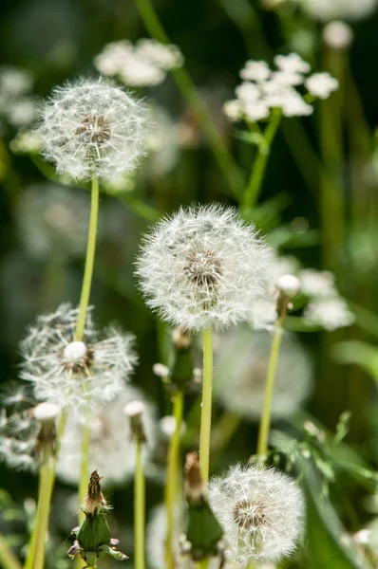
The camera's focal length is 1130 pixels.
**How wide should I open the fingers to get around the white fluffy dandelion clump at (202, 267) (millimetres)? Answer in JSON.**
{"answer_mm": 46}

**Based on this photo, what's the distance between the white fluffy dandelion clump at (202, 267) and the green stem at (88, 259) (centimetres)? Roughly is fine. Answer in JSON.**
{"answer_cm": 4}

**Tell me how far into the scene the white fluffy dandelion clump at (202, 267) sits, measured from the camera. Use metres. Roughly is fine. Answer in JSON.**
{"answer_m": 0.39}

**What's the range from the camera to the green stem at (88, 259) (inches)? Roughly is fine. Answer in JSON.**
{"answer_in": 16}

